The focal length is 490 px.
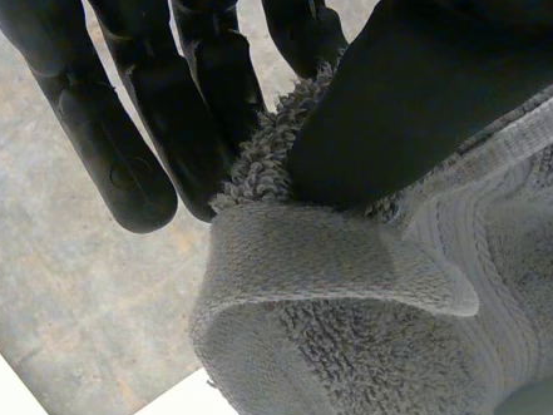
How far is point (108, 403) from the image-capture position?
2.005 ft

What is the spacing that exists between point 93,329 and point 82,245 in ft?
0.348

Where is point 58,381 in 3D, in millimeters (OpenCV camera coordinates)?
(-272, 218, 602)

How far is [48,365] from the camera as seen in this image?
599 millimetres

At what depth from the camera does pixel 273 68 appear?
625 mm

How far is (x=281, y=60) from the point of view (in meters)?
0.626

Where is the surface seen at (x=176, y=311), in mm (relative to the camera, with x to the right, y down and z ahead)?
(-127, 132, 620)

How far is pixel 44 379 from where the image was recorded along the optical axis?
0.600m

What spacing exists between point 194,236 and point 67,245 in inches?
6.11

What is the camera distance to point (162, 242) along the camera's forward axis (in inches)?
24.16

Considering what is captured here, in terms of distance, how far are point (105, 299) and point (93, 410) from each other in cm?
14.4

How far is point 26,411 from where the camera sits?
55.0 centimetres

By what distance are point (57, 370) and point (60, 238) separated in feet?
0.542

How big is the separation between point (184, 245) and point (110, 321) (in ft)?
0.435

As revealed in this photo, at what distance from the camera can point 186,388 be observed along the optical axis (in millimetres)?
589

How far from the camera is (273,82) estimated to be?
2.054ft

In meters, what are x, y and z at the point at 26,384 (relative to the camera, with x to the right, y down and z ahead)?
(-0.308, 0.219, 0.595)

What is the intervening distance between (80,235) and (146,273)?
0.092 m
